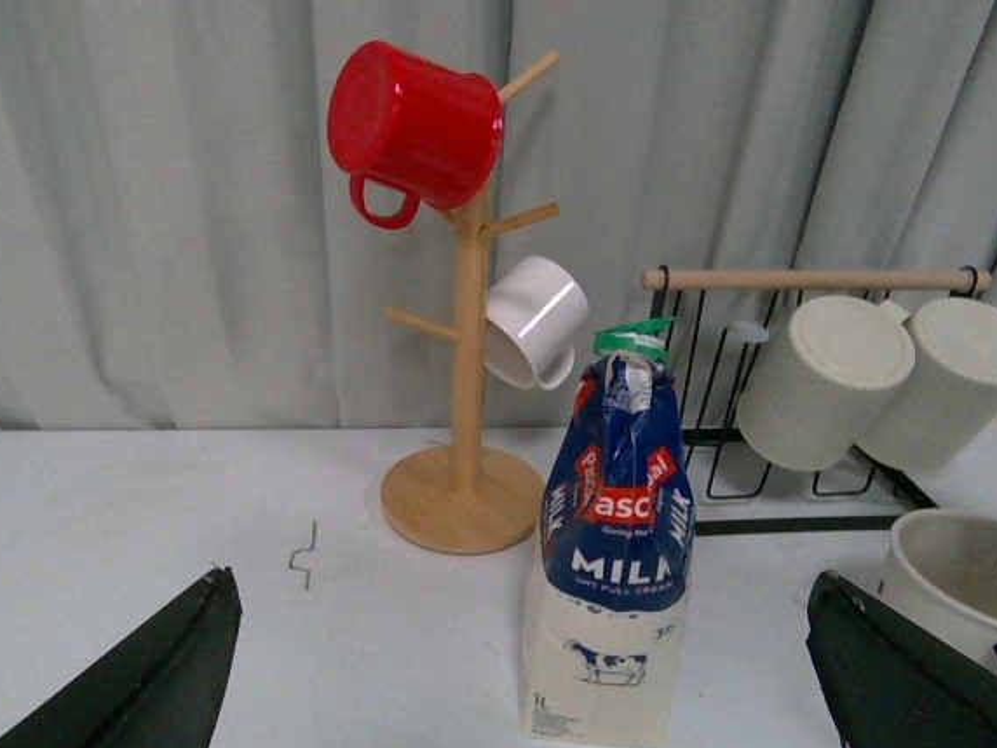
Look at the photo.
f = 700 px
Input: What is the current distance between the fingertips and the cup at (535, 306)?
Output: around 38.6 centimeters
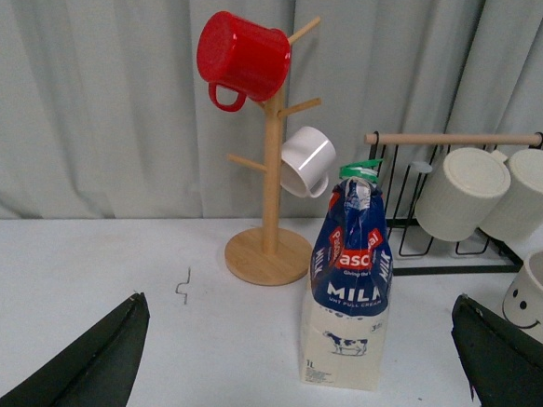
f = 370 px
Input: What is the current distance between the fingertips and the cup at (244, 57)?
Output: around 29.8 centimeters
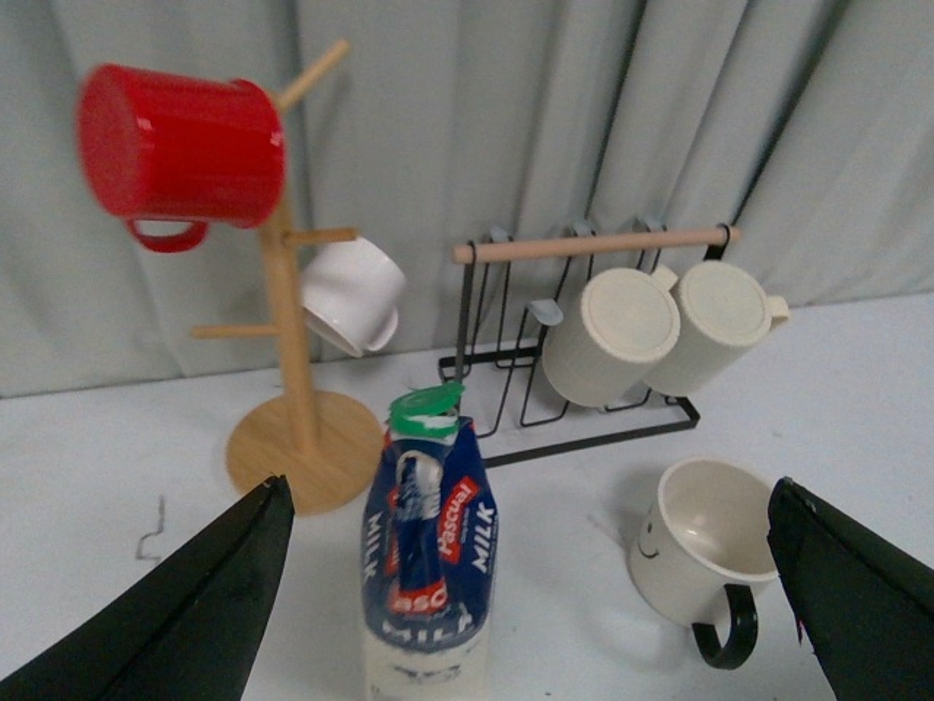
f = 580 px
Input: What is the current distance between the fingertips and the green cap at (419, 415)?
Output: around 15.2 centimeters
